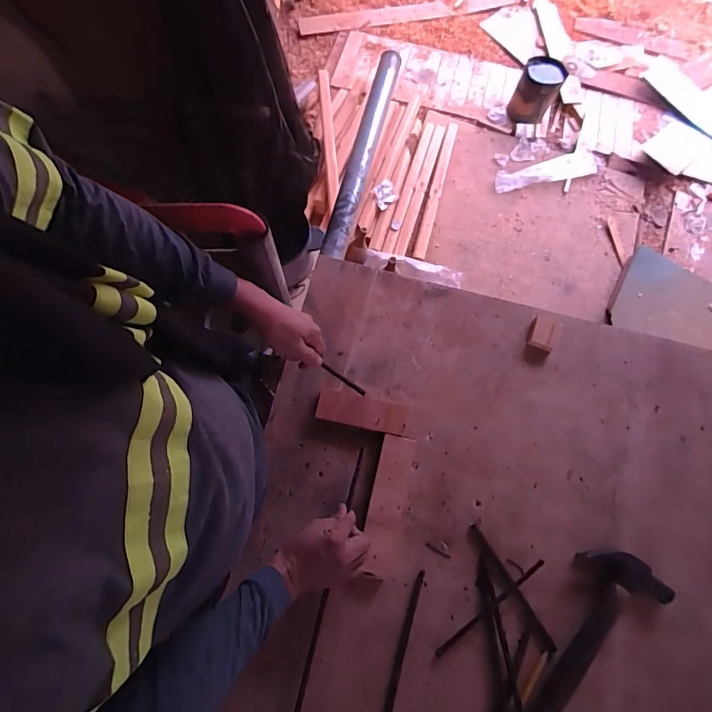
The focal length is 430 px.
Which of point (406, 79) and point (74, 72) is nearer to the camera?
point (74, 72)

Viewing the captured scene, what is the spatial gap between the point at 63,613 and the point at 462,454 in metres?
0.572

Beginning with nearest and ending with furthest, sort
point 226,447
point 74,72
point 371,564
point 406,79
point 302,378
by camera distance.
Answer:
point 226,447
point 371,564
point 302,378
point 74,72
point 406,79

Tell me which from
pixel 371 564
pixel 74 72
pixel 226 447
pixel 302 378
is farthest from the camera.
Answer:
pixel 74 72

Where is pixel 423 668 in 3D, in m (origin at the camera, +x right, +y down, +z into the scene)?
(0.095, 0.442, 0.605)

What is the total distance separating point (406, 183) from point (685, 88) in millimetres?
1424

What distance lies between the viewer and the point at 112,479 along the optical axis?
0.811 ft

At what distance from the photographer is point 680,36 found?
6.635 ft

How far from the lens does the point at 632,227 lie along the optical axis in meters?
1.736

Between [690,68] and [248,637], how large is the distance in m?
2.769

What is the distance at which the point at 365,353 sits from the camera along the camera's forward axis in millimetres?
724

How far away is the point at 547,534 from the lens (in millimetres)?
637

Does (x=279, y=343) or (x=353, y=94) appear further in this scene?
(x=353, y=94)

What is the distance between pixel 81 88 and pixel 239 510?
0.997 m

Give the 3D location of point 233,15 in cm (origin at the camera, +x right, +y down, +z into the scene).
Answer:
(-17.3, -48.2, 60.3)

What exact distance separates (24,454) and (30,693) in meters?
0.099

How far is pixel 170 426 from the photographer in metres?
0.293

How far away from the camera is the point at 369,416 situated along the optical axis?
0.677 metres

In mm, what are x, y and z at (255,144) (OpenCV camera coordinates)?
(-190, -398, 804)

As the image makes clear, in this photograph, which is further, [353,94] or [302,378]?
[353,94]

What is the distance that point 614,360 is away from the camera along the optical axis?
0.726m

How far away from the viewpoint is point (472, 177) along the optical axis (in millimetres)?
1746

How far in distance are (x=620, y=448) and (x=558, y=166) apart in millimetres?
1471
